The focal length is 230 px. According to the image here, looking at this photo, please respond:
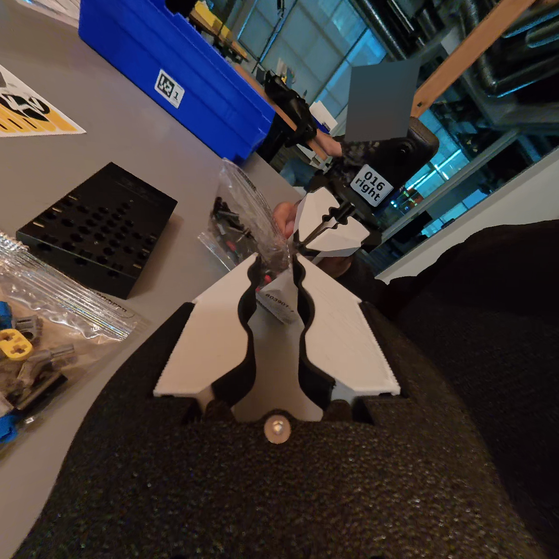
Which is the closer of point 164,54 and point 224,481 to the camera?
point 224,481

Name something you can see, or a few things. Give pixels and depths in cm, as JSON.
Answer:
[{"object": "black perforated box", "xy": [96, 230], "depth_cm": 14.5}, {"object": "grey table", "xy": [121, 145], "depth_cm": 25.5}, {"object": "blue bin", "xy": [169, 69], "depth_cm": 35.2}]

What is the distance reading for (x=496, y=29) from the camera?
190.5 centimetres

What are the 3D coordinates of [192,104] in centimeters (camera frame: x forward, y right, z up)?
(37.8, -14.0, 28.1)

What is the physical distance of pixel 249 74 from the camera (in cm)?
148.1

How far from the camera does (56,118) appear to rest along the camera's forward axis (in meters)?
0.216

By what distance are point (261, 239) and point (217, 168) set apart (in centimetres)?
30.2

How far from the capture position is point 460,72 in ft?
6.776

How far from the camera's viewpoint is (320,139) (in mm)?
1718

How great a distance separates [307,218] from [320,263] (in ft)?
0.346

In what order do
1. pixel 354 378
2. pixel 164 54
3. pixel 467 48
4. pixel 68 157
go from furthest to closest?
1. pixel 467 48
2. pixel 164 54
3. pixel 68 157
4. pixel 354 378

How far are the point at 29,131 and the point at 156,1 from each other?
0.465 meters

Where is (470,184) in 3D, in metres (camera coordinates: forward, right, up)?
(4.051, 3.296, 1.647)

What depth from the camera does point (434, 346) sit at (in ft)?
0.829

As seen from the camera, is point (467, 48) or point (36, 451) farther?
point (467, 48)

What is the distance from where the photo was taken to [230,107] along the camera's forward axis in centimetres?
37.2

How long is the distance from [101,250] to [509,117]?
15.321 ft

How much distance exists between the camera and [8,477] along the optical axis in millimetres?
87
